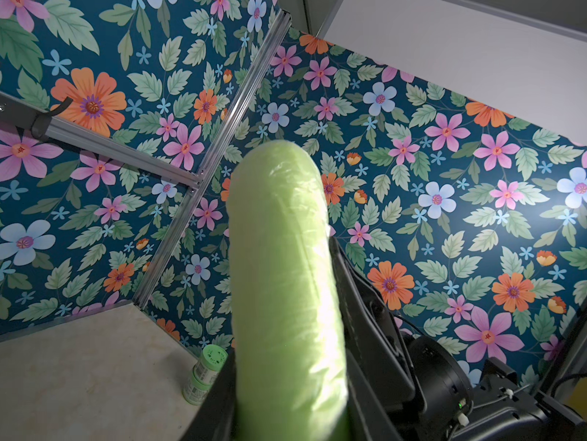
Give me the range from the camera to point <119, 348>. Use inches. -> About 23.3 inches from the camera.
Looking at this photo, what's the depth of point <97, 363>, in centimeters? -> Looks like 52.6 centimeters.
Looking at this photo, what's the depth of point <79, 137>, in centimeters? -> Maybe 41.8 centimeters.
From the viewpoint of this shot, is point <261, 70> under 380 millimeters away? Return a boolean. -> False
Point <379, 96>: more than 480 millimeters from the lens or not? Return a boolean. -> True
